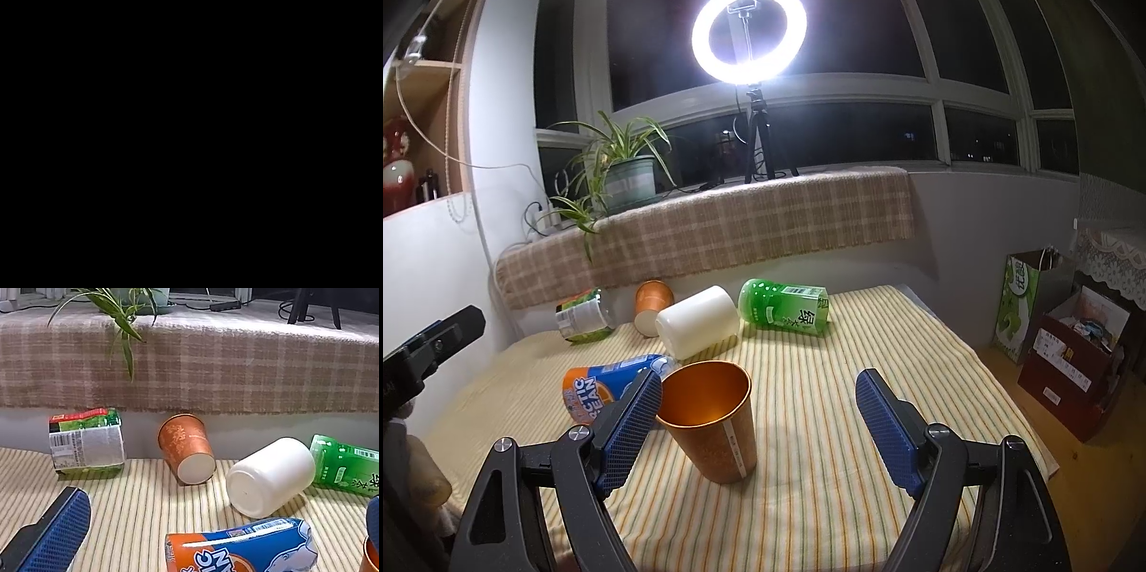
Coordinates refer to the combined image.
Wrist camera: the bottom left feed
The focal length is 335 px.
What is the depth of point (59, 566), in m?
0.081
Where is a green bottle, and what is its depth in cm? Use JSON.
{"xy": [352, 470], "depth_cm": 41.8}
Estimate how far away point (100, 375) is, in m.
0.470
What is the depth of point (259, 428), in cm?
54.1
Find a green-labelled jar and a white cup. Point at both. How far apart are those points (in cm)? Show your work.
Green-labelled jar: pixel (87, 446), depth ≈ 39.3 cm
White cup: pixel (271, 479), depth ≈ 35.3 cm
Offset across the image ≈ 22.4 cm
Depth offset = 39.3 - 35.3 = 4.0 cm
Distance = sqrt(offset across the image^2 + depth offset^2) = sqrt(22.4^2 + 4.0^2) = 22.8 cm
